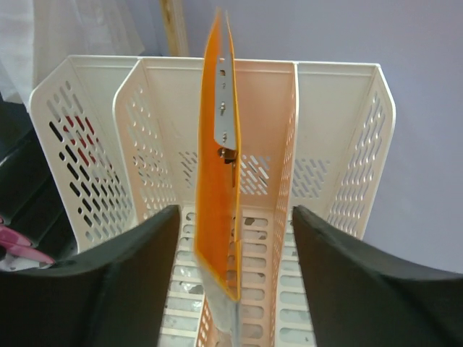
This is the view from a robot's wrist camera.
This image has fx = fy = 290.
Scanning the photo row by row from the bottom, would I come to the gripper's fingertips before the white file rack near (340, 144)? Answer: yes
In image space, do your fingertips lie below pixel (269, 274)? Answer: no
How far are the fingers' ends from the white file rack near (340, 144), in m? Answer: 0.242
